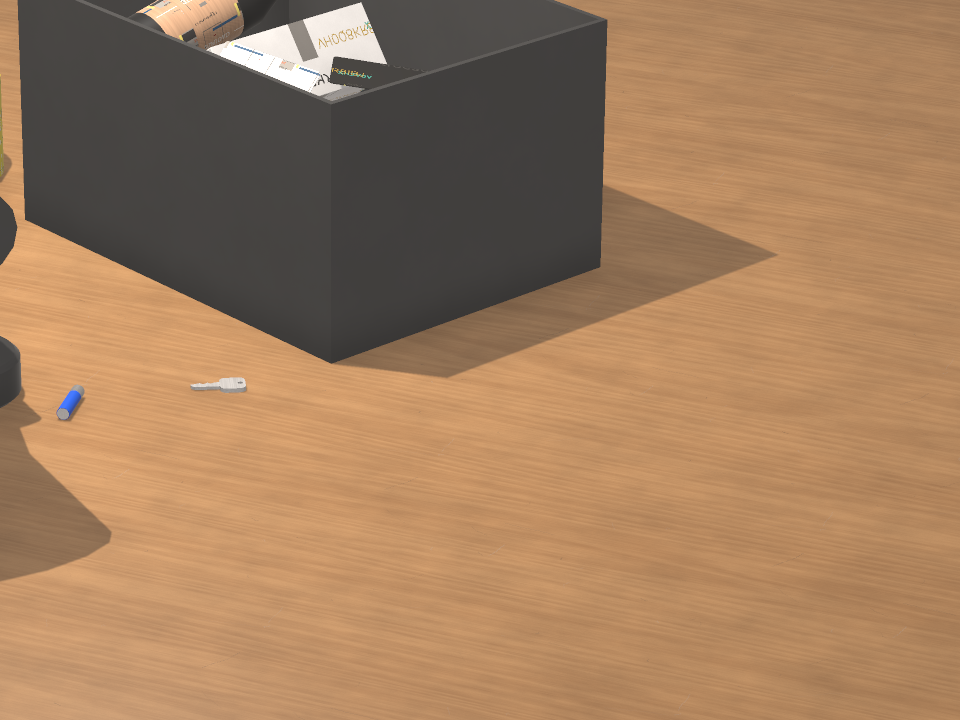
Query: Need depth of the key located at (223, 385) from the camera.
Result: 3.23 m
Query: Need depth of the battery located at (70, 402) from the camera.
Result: 3.18 m
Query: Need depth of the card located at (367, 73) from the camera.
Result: 3.43 m
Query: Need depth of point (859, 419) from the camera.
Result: 3.20 m
